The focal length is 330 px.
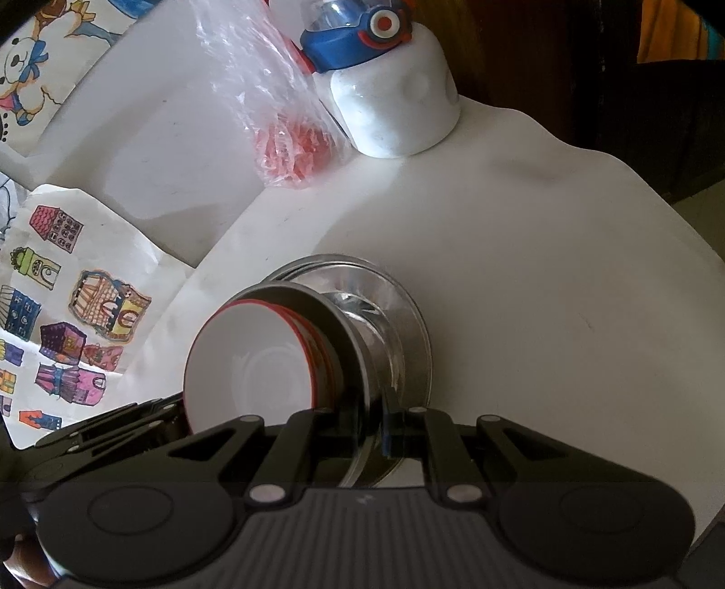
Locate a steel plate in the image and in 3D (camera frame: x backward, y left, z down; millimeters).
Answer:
[408, 344], at (-175, -22, 16)

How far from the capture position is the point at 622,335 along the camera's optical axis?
0.157 meters

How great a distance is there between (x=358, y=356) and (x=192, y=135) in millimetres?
281

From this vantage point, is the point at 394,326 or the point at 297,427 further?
the point at 394,326

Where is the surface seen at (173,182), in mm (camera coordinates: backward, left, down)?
(-279, 193, -133)

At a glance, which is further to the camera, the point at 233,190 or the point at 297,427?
the point at 233,190

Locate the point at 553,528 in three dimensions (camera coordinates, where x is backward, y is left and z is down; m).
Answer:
(-0.041, -0.031, 0.035)

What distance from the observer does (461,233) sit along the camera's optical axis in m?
0.225

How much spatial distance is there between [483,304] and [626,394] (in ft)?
0.356

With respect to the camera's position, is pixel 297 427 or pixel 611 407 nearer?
pixel 297 427

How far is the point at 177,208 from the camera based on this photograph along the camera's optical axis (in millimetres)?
300

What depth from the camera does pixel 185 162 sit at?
27.3cm

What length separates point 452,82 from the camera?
0.225 m

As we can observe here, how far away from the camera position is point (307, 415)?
9.4cm

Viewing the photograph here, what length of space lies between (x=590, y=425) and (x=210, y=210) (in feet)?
1.267

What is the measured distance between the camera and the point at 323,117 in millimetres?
231

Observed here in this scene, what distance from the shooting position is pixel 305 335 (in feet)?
0.430

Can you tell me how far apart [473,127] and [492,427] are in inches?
10.25
